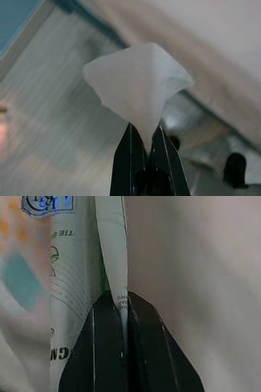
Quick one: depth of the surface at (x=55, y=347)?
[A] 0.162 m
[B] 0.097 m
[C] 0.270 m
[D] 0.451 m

[B]

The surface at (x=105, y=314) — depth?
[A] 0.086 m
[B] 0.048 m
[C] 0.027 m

[A]

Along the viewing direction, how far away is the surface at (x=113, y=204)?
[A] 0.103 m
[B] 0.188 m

[A]

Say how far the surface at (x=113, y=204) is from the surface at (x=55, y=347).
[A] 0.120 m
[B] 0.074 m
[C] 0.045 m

[C]

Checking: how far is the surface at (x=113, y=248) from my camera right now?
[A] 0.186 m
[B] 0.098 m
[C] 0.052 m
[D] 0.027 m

[B]

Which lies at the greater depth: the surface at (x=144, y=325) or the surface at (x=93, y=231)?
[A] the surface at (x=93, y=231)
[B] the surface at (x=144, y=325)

[A]

